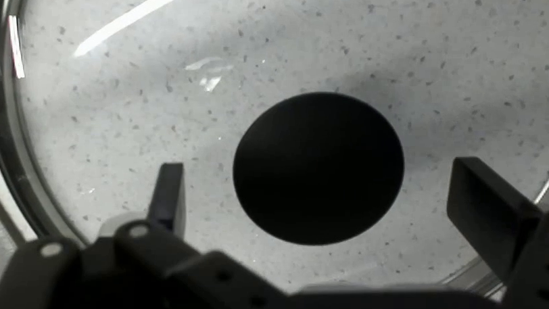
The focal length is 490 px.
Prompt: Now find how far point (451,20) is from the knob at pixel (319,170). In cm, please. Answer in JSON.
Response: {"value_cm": 10.0}

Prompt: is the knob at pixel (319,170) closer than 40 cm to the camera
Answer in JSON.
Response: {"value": true}

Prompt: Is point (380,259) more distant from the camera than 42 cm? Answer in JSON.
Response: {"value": false}

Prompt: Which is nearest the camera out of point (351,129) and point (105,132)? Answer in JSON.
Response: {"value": "point (351,129)"}

